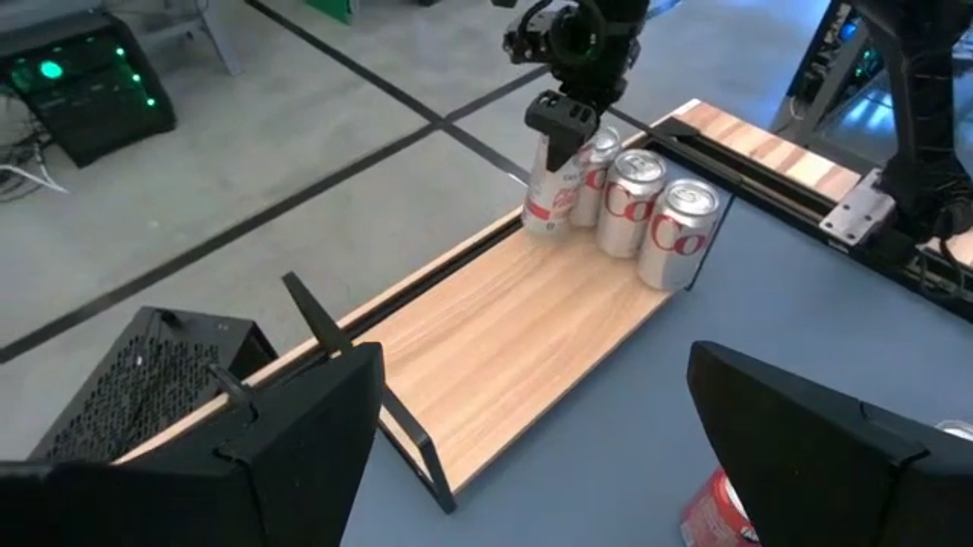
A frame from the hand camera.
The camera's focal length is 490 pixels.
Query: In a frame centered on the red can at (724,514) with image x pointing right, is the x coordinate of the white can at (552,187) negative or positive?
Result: Negative
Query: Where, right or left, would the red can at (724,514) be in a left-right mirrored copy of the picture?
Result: Left
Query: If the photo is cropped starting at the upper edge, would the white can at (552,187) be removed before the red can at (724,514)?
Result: Yes
